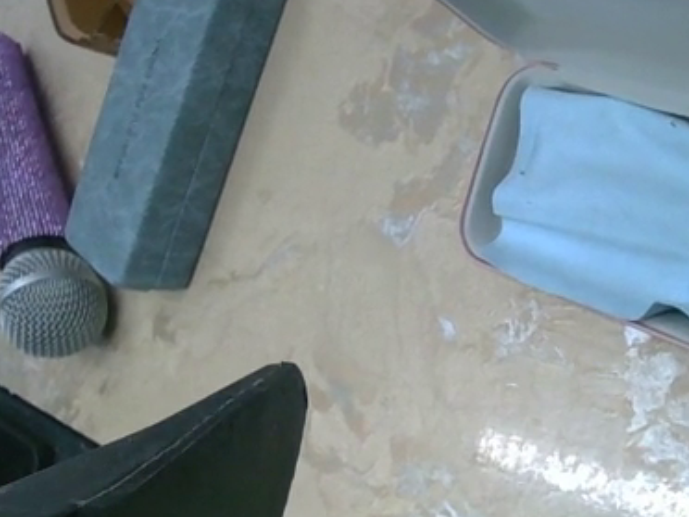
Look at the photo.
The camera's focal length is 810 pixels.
Is the spot at pixel 184,269 or the spot at pixel 560,113 the nearer one?
spot at pixel 560,113
Not the pixel distance, the real one: how far is the spot at pixel 271,173 from the spot at pixel 95,154? In inches, please. Leave out the unit.
3.7
Along the viewing direction, how far away is the spot at pixel 95,154? In inches, please. Leave out the unit.
16.5
What distance separates the spot at pixel 560,113 from the spot at pixel 482,338? In inches, please. Leave out the unit.
3.2
Could you figure out which of the spot at pixel 163,182 and the spot at pixel 482,338 is farther away?
spot at pixel 163,182
what is distance of the spot at pixel 632,243 to the camera
In inches, please. Leave out the unit.
9.1
From the camera, how far is the spot at pixel 271,173? In inches, please. Leave out the unit.
14.9
